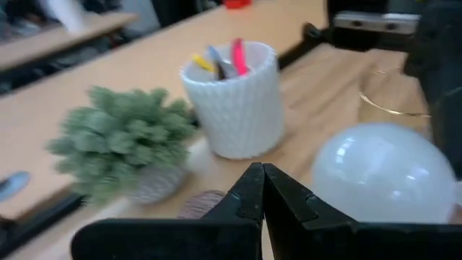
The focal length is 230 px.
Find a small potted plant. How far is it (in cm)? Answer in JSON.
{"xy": [119, 146], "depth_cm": 20.7}
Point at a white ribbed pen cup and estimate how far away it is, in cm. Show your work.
Pixel: (236, 102)
Opposite edges: (198, 118), (279, 88)
Span in the image = √((279 − 198)² + (118 − 88)²) = 86 px
Actual span ≈ 10.6 cm
Depth = focal length × actual span / span in the image = 230 × 10.6 / 86 = 28.3 cm
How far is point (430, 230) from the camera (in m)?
0.033
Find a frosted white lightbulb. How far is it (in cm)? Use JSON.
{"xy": [384, 179], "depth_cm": 10.0}
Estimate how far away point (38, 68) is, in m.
1.684
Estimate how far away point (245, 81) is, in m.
0.247
